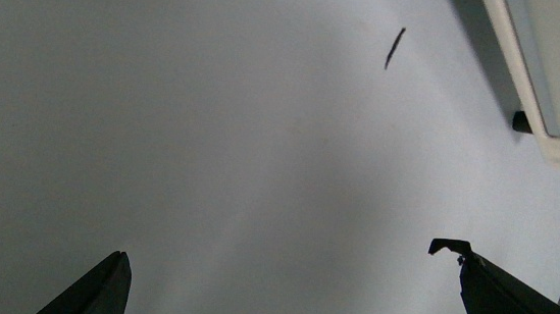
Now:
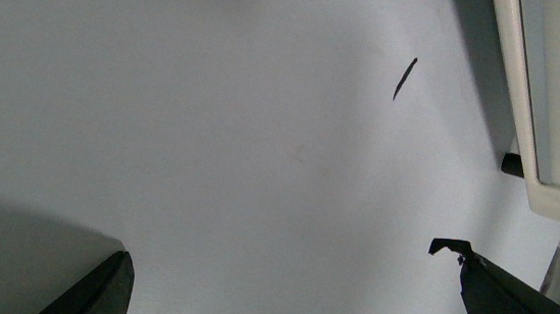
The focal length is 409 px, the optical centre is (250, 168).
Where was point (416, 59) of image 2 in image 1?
[404, 28]
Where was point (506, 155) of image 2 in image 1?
[516, 113]
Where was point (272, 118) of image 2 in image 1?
[269, 95]
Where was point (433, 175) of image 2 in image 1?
[437, 138]
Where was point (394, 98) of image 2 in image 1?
[386, 67]
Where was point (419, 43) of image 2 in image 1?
[405, 13]
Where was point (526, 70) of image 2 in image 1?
[513, 26]
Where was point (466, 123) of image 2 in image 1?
[466, 85]
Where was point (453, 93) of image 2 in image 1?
[448, 57]
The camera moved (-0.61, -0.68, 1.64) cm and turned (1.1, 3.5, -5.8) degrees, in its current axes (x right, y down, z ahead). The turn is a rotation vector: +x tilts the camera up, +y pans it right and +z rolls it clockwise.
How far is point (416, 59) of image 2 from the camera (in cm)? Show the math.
Same point in image 1: (404, 28)
Lens distortion: small
Without the rotation = (404, 28) rotated by (-1.1, -3.5, 5.8) degrees = (388, 54)
Parallax in x = 388 - 416 = -28 px
Pixels from centre = 388 - 250 = 138 px
Depth = (focal length × move right - pixels from centre × move ahead) / parallax = (409 × (-0.61) - 138 × 1.64) / (-28) = (-249.49 - 226.32) / (-28) = -475.81 / (-28) = 17.0 cm
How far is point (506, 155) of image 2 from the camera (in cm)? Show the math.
Same point in image 1: (516, 113)
Lens distortion: small
Without the rotation = (516, 113) rotated by (-1.1, -3.5, 5.8) degrees = (485, 148)
Parallax in x = 485 - 506 = -21 px
Pixels from centre = 485 - 250 = 235 px
Depth = (focal length × move right - pixels from centre × move ahead) / parallax = (409 × (-0.61) - 235 × 1.64) / (-21) = (-249.49 - 385.4) / (-21) = -634.89 / (-21) = 30.2 cm
